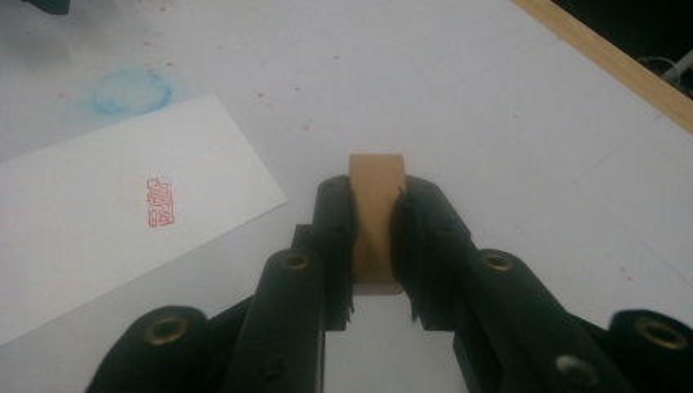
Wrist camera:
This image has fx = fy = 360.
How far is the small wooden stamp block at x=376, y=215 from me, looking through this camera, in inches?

3.9 in

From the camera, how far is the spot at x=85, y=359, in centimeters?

15.8 cm

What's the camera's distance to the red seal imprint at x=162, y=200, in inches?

8.0 in

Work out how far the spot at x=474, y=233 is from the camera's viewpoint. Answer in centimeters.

22.5 cm

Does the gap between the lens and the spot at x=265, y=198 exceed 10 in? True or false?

false

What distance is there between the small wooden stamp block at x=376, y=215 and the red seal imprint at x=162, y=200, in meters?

0.155 m

